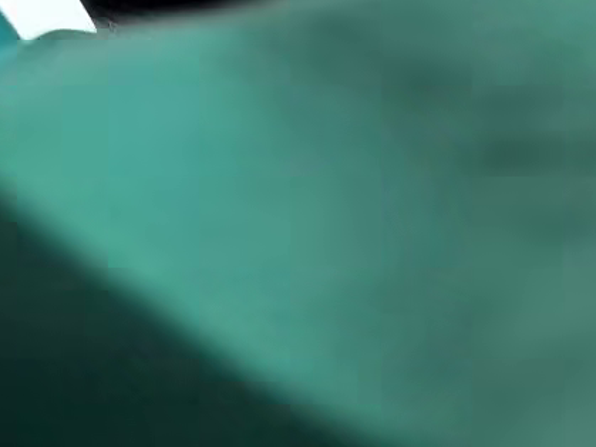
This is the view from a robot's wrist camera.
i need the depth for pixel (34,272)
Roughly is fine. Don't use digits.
fifty-four millimetres
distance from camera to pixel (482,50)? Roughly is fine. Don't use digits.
sixty-four millimetres
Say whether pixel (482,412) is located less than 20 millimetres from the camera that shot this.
no
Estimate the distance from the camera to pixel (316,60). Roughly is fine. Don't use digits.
sixty-four millimetres
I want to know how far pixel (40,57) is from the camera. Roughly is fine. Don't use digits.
sixty-seven millimetres
